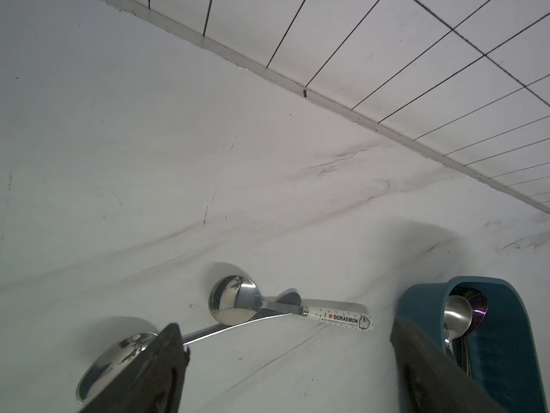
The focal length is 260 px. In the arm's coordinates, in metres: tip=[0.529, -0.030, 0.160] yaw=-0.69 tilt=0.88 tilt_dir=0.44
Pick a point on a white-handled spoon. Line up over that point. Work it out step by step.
White-handled spoon: pixel (235, 304)
Spot straight below the gripper: (205, 297)
Error right in the image ≈ 0.026 m
Error up in the image ≈ -0.006 m
Image right, in the arm's axes = (cos(yaw), sin(yaw)) = (cos(-0.69), sin(-0.69)) = (0.771, -0.637)
Image up, in the arm's axes = (-sin(yaw), cos(yaw)) = (0.637, 0.771)
Move = error right * image right + error up * image up = 0.026 * (0.771, -0.637) + (-0.006) * (0.637, 0.771) = (0.016, -0.021) m
Goal = tip + move = (0.529, -0.030) + (0.016, -0.021) = (0.545, -0.051) m
Distance to move = sqrt(0.016^2 + (-0.021)^2) = 0.026 m
Lined up already (within 0.02 m)? 0.026 >= 0.02, so no
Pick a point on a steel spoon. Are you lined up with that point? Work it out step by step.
Steel spoon: pixel (117, 360)
Spot straight below the gripper: (205, 297)
Error right in the image ≈ -0.056 m
Error up in the image ≈ -0.034 m
Image right, in the arm's axes = (cos(yaw), sin(yaw)) = (cos(-0.69), sin(-0.69)) = (0.771, -0.637)
Image up, in the arm's axes = (-sin(yaw), cos(yaw)) = (0.637, 0.771)
Move = error right * image right + error up * image up = -0.056 * (0.771, -0.637) + (-0.034) * (0.637, 0.771) = (-0.065, 0.009) m
Goal = tip + move = (0.529, -0.030) + (-0.065, 0.009) = (0.464, -0.021) m
Distance to move = sqrt((-0.065)^2 + 0.009^2) = 0.066 m
Lined up (within 0.02 m)? 0.066 >= 0.02, so no
